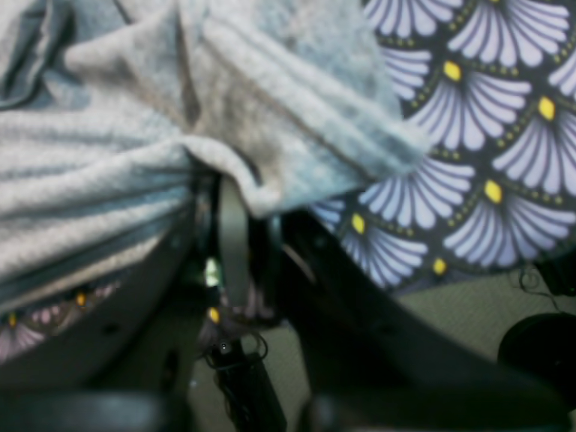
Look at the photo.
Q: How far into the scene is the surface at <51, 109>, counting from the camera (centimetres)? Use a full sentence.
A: The surface at <51, 109> lies at roughly 11.0 cm from the camera.
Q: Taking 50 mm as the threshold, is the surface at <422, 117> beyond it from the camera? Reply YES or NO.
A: YES.
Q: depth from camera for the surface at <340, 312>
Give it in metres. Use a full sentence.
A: The z-distance from the camera to the surface at <340, 312> is 0.066 m.
